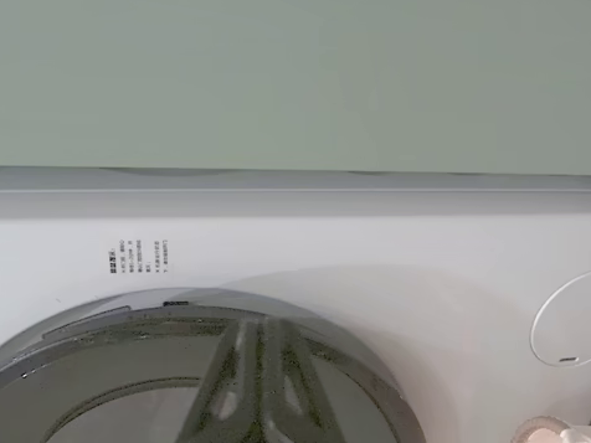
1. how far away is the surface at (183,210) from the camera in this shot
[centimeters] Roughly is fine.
The depth is 48cm.
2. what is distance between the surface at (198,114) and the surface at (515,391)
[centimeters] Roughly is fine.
Looks like 43cm.
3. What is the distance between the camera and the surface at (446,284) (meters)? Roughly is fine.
It's about 0.55m away.
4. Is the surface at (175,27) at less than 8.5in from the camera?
no
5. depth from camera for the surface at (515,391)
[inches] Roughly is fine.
Around 25in.
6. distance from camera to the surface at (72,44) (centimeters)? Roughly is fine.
Maybe 43cm.
